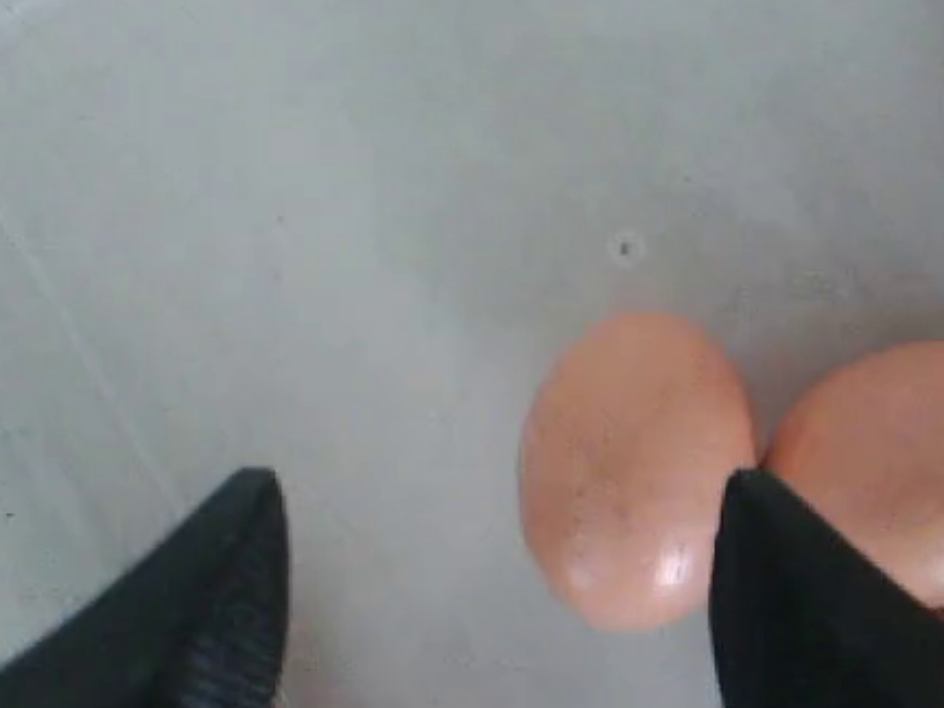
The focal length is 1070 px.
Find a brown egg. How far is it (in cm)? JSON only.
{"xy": [636, 433], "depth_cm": 17.5}
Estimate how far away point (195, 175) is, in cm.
22.7
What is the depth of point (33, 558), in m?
0.24
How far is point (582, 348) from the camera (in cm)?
19.5
